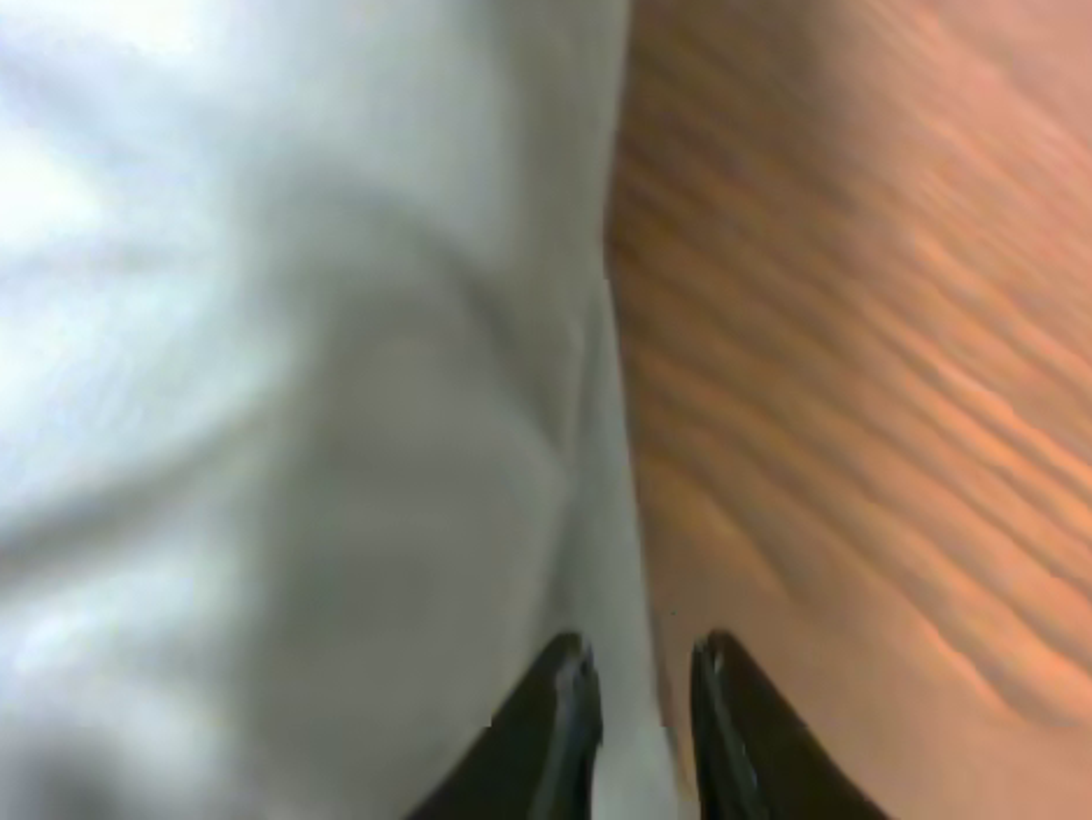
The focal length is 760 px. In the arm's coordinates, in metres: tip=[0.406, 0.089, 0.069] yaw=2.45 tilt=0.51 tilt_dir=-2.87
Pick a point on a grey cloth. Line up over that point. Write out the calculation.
Grey cloth: pixel (264, 504)
Spot straight below the gripper: (533, 535)
Offset right in the image ~ -0.057 m
Offset up in the image ~ 0.009 m
Image right, in the arm's axes = (cos(yaw), sin(yaw)) = (cos(2.45), sin(2.45)) = (-0.770, 0.638)
Image up, in the arm's axes = (-sin(yaw), cos(yaw)) = (-0.638, -0.770)
Move = offset right * image right + offset up * image up = -0.057 * (-0.770, 0.638) + 0.009 * (-0.638, -0.770) = (0.038, -0.043) m
New position = tip + move = (0.406, 0.089) + (0.038, -0.043) = (0.444, 0.046) m
Length of the move = sqrt(0.038**2 + (-0.043)**2) = 0.057 m
Lined up already (within 0.02 m)? 0.057 >= 0.02, so no
